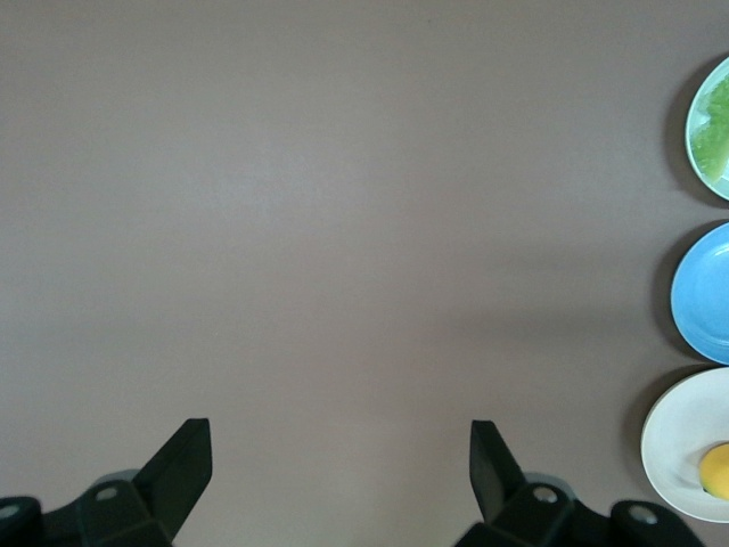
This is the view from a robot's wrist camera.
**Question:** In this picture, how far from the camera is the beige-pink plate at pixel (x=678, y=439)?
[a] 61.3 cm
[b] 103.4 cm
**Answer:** [a] 61.3 cm

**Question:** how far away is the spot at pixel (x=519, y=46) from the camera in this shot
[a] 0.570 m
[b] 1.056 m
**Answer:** [a] 0.570 m

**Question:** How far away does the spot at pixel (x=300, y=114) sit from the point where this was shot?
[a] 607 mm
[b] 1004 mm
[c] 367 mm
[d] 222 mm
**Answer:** [a] 607 mm

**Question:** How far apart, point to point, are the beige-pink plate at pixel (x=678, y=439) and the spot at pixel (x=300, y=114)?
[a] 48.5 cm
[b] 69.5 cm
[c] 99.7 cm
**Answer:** [b] 69.5 cm

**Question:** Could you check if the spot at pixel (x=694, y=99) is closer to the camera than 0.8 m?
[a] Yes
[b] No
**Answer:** [a] Yes

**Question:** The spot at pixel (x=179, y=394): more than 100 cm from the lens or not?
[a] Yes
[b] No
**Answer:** [b] No

